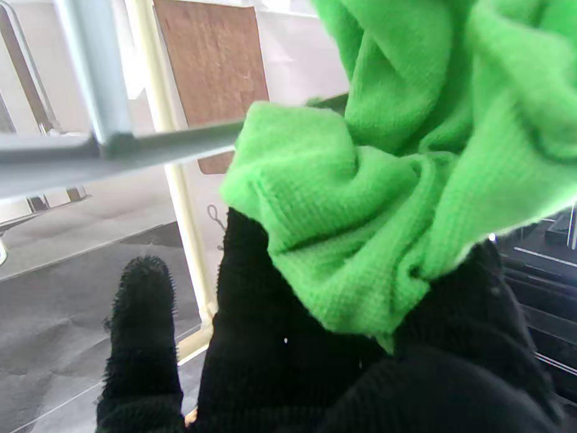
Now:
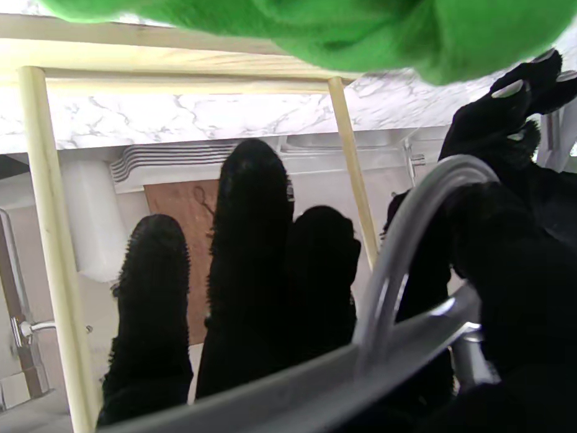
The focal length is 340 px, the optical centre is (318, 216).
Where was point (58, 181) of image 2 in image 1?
out of view
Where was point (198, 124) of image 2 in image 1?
out of view
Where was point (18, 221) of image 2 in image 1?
[26, 20]
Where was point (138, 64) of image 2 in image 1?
out of view
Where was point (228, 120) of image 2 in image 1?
out of view
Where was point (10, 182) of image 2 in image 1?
out of view
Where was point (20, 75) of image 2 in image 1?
out of view
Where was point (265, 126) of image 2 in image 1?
out of view
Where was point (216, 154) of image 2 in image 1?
out of view
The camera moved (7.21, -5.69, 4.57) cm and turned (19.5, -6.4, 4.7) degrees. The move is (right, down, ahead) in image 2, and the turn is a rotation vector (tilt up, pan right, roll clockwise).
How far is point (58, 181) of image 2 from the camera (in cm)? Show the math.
Match in image 1: out of view, so can't triangulate
Depth ≈ 21.8 cm
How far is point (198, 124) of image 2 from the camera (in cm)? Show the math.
Match in image 1: out of view, so can't triangulate
Depth ≈ 44.5 cm
